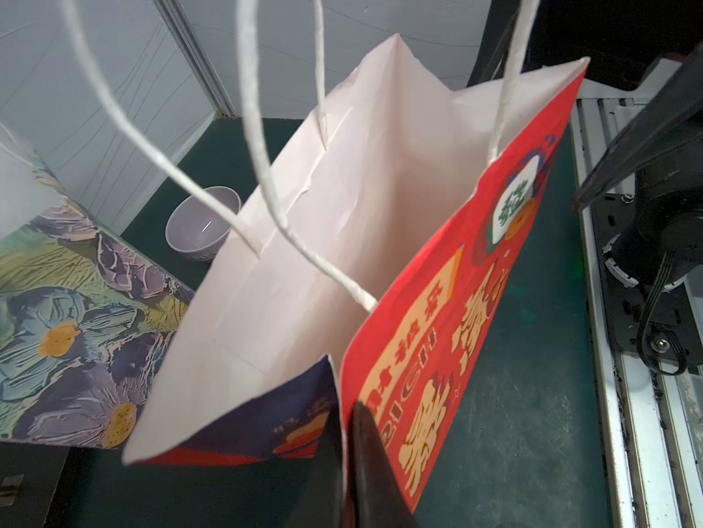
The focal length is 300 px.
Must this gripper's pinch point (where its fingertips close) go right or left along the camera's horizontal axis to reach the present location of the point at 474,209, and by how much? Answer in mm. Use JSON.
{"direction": "right", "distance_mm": 43}

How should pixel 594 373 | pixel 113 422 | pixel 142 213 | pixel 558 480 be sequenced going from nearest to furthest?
pixel 113 422, pixel 558 480, pixel 594 373, pixel 142 213

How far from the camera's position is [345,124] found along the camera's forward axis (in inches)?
6.05

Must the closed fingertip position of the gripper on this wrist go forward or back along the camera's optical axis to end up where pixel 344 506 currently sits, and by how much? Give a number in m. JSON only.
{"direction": "back", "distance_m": 0.029}

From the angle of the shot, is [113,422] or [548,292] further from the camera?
[548,292]

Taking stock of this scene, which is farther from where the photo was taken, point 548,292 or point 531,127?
point 548,292

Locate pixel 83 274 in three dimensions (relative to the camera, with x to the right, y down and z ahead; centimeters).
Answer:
(-14.9, 0.5, 16.3)

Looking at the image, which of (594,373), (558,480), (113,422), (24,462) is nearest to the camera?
(113,422)

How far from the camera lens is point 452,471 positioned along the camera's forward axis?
275 mm

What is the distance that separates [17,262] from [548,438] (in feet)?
1.303

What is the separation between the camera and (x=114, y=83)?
1.640 feet

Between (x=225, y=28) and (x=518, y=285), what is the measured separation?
0.659m

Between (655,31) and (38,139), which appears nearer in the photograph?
(655,31)

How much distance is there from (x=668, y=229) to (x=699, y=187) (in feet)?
0.131

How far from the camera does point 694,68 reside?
0.104 metres

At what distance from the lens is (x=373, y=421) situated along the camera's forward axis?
0.085m

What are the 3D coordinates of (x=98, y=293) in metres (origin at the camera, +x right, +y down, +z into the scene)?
(-0.149, 0.016, 0.173)

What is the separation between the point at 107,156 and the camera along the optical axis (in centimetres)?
50.5

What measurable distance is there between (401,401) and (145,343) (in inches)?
7.49

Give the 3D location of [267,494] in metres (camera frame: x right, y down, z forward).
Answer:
(-0.082, 0.208, 0.292)

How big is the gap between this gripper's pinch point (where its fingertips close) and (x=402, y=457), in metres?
0.067

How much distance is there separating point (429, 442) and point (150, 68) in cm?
72.4

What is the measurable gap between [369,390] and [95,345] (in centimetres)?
18.9

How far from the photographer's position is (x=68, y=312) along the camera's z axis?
6.58 inches

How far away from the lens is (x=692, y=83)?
0.340ft

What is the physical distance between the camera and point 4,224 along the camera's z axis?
0.138 meters

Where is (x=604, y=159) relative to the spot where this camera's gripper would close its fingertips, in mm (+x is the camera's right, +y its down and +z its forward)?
(101, -86, 19)
